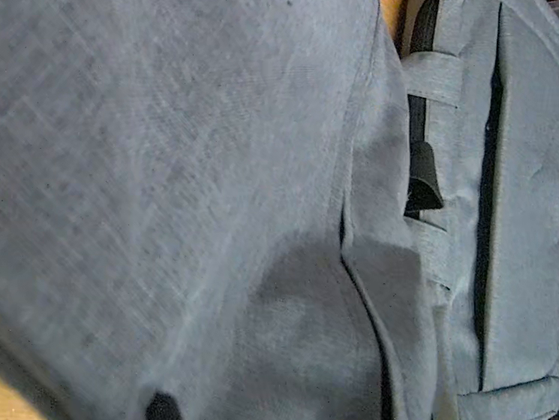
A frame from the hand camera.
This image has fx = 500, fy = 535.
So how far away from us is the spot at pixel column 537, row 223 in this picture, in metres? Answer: 0.619 metres.
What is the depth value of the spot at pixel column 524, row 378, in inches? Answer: 24.1 inches.
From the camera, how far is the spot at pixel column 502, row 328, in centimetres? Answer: 54.0 centimetres.
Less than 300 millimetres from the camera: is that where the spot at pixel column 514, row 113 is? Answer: No.
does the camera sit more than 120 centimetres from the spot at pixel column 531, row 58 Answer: No.
